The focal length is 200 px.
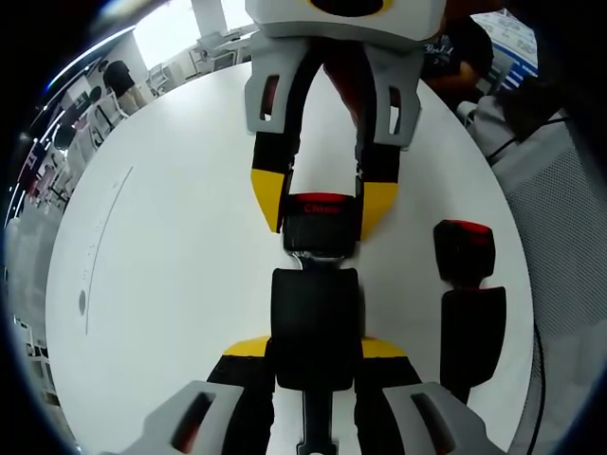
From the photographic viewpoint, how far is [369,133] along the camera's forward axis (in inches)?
3.78

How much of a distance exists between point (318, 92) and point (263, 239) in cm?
24.8

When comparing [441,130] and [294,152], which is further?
[441,130]

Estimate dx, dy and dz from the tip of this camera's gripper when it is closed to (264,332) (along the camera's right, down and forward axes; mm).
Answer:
(-38, 7, 13)

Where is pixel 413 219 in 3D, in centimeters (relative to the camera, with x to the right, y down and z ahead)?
(8.7, -1.8, 15.5)

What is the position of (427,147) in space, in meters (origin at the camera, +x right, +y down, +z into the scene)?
(0.136, -0.110, 0.189)

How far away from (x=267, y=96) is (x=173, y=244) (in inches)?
6.18

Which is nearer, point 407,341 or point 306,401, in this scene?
point 306,401

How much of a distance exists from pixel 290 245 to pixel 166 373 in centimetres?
16.6

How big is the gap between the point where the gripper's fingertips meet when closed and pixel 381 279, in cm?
6.1

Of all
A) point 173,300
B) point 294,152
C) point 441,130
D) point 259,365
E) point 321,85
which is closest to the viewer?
point 259,365

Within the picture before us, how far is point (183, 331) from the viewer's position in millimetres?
130

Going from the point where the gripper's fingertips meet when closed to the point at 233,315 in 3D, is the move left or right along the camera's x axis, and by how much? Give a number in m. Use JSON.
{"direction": "left", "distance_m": 0.062}

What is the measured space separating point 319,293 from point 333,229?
44 mm

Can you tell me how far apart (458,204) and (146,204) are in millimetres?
357

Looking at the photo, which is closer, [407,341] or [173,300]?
[407,341]

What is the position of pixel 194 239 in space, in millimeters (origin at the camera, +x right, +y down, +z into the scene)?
(-107, -1, 161)

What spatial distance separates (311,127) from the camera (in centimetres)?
20.8

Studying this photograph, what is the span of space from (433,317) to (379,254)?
6.6cm

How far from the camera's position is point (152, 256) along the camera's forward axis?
158mm

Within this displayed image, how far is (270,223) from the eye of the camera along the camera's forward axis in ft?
0.44

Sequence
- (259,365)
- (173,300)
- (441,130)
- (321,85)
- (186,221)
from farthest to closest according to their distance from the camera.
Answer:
(321,85) → (441,130) → (186,221) → (173,300) → (259,365)

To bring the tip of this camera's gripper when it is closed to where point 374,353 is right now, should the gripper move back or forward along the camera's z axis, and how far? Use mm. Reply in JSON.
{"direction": "back", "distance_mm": 36}

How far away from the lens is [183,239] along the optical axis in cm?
16.2

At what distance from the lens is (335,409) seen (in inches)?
4.06

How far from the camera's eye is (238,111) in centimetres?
24.1

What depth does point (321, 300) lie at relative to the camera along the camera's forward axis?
10.4 cm
